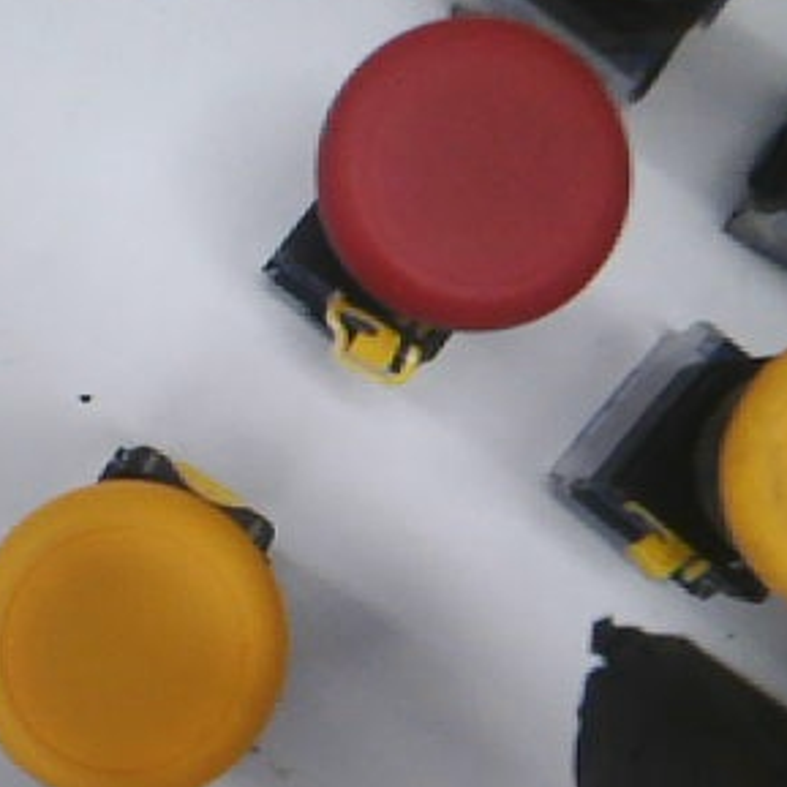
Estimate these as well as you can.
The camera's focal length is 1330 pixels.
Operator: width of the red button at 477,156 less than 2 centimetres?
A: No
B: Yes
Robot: A
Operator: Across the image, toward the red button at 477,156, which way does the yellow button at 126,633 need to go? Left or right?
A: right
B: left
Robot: A
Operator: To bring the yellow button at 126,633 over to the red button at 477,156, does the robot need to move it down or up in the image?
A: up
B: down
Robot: A
